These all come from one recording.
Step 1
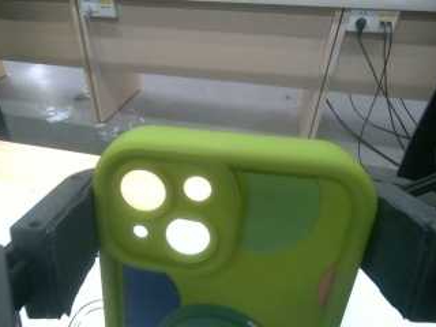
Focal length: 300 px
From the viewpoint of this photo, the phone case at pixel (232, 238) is 9 cm away.
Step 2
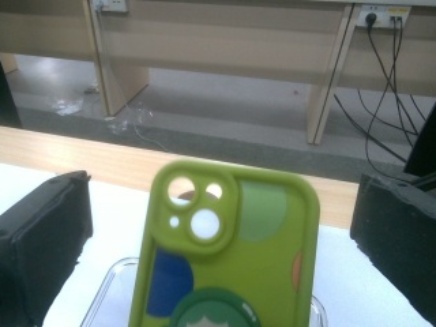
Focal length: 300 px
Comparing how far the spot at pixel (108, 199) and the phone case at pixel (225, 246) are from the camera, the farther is the spot at pixel (108, 199).
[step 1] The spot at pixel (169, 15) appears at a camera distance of 133 cm.
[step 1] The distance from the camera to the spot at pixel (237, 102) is 203 cm.
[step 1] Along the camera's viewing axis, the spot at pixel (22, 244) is 6 cm out.
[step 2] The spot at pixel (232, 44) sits 140 cm from the camera.
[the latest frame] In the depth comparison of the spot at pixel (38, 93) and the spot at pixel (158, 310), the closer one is the spot at pixel (158, 310).
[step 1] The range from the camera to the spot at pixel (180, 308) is 10 cm.
